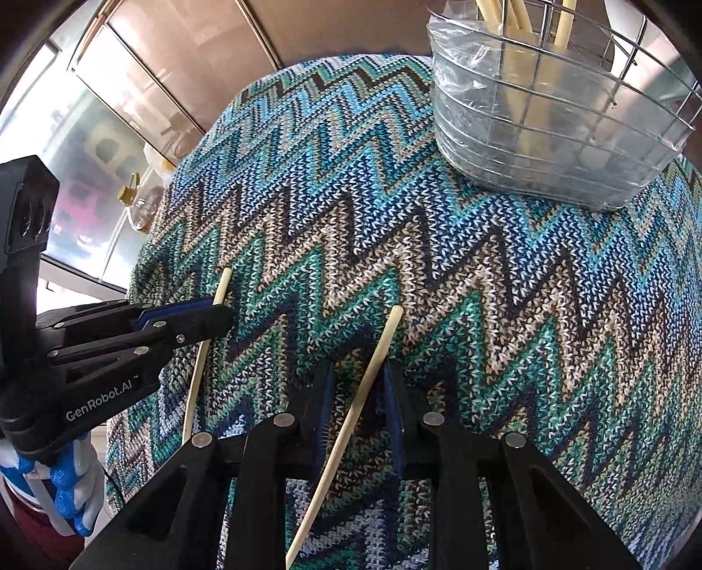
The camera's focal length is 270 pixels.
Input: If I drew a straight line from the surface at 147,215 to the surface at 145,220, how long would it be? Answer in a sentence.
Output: The surface at 147,215 and the surface at 145,220 are 1.8cm apart.
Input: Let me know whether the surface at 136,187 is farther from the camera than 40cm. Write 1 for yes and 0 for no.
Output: 1
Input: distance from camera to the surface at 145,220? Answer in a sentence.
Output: The scene depth at the surface at 145,220 is 62.1cm.
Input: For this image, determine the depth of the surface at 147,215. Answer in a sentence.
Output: In this image, the depth of the surface at 147,215 is roughly 62.4cm.
